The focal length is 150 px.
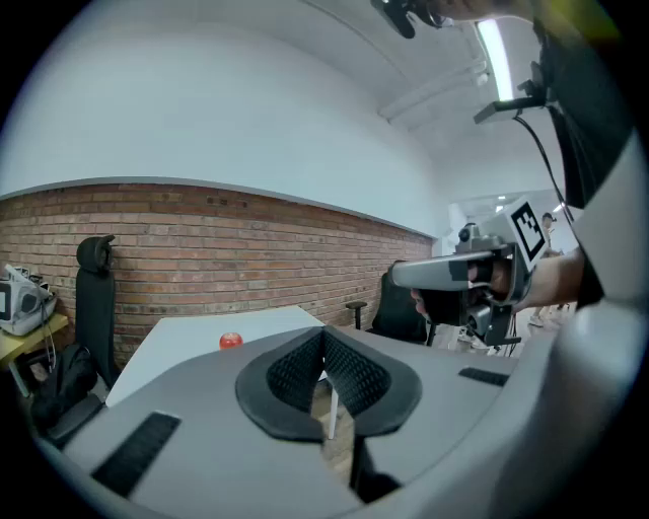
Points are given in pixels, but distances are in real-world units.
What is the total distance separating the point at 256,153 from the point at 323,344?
0.896 m

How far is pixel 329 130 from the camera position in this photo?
3.050 feet

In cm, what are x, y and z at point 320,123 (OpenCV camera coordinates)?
(-2.8, -96.1, 88.7)

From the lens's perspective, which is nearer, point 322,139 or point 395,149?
point 322,139

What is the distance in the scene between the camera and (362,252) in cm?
133.8

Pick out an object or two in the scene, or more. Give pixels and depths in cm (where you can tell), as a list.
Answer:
- bench (183, 350)
- apple (230, 342): 39.5 cm

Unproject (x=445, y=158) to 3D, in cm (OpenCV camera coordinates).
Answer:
(243.6, -199.8, 229.3)

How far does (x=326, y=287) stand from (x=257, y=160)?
0.914 m

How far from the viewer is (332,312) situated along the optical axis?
115.2cm

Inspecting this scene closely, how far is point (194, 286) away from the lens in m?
0.630

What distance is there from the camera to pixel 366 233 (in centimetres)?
136.7

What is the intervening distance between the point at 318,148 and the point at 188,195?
82.3cm

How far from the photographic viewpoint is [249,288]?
80.2cm

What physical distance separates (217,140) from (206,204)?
0.326 meters

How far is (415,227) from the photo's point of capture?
1737 mm

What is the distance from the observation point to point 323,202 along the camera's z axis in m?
0.922

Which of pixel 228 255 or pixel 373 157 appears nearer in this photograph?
pixel 228 255

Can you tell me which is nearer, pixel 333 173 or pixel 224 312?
pixel 224 312
